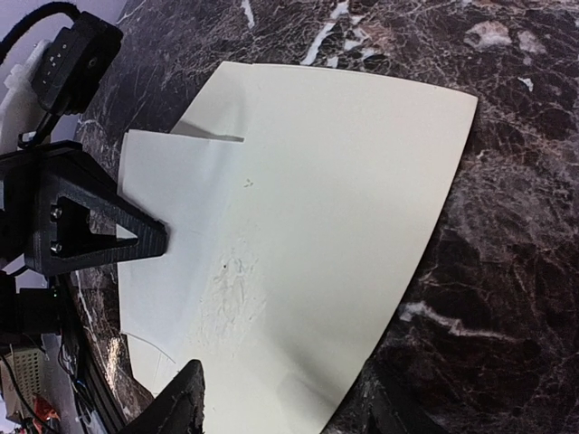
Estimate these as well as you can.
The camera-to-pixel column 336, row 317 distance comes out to 10.3 centimetres.
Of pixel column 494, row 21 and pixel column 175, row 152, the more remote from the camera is pixel column 175, row 152.
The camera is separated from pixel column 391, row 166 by 9.7 centimetres.
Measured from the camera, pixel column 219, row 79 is 16.1 centimetres away.
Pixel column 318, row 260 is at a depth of 11.0 centimetres.
